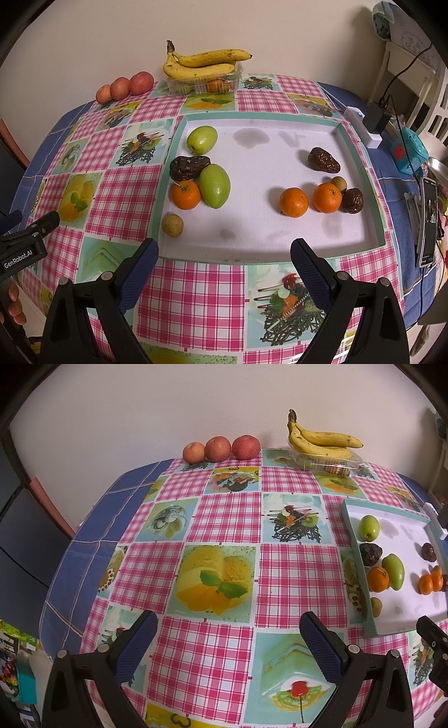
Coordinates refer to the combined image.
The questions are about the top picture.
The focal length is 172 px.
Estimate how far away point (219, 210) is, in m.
0.21
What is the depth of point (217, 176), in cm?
19.4
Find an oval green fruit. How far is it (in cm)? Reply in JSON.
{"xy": [215, 185], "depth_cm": 19.1}
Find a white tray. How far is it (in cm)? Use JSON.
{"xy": [280, 132], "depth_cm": 27.4}
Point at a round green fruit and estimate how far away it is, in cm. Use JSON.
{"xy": [202, 139], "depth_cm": 22.9}
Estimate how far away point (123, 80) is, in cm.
37.8
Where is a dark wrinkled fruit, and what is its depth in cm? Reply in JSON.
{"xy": [188, 167], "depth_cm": 21.2}
